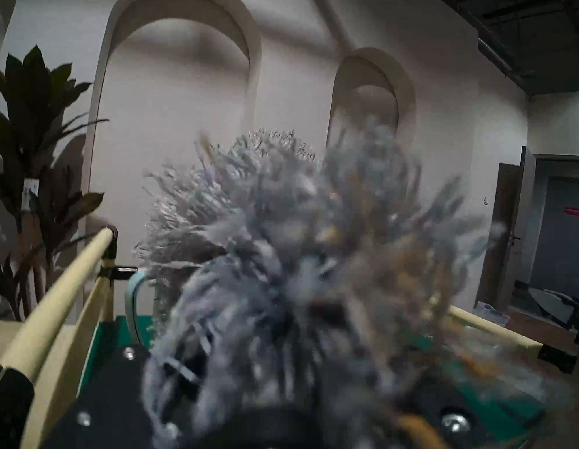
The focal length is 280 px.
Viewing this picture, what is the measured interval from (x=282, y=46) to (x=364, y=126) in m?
0.888

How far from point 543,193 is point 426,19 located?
14.441ft

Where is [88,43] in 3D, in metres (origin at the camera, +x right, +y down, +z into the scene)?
(-0.916, -0.831, 1.070)

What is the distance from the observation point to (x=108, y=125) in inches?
52.79

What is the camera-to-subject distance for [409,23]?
195.3 cm

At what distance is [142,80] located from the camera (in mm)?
1380

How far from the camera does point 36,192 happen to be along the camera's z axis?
3.172 feet

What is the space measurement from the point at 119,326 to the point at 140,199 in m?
1.075

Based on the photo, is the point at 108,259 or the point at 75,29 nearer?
the point at 108,259

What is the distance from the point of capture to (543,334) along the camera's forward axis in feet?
9.221

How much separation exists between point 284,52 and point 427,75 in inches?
50.71

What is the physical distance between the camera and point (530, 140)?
3.512 meters

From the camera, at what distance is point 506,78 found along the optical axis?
123.99 inches

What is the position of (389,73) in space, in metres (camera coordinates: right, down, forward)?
(0.780, -1.173, 2.080)

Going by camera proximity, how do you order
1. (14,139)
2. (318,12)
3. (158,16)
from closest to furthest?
(14,139) < (158,16) < (318,12)

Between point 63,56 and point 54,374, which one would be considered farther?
point 63,56

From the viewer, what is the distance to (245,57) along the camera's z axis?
5.304 feet

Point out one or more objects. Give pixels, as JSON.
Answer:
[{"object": "duster", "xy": [293, 255]}]
